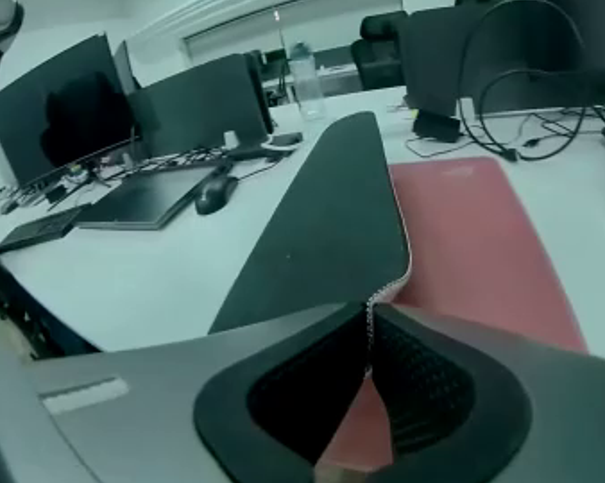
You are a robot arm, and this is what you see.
<question>Please compute the straight-line distance between the point at (419, 303) and the point at (518, 79). (Unit: inches) Leave out the unit.</question>
<answer>20.2</answer>
<question>Please compute the straight-line distance between the point at (419, 20) and the point at (147, 45). (Unit: inches) Leave out the unit.</question>
<answer>214.1</answer>
<question>Please compute the straight-line distance between the point at (403, 8) and the point at (602, 231). (Unit: inches) Leave out the unit.</question>
<answer>143.7</answer>
<question>The point at (419, 303) and the point at (147, 45): which is further from the camera?</question>
<answer>point at (147, 45)</answer>
<question>From the camera's point of view, is the point at (518, 79) more than 8 inches away?</question>
<answer>yes</answer>
<question>Does the point at (403, 8) lie beyond 50 inches of the camera?</question>
<answer>yes</answer>
<question>Would you say the point at (278, 133) lies more than 50 inches from where the camera is?</question>
<answer>no</answer>
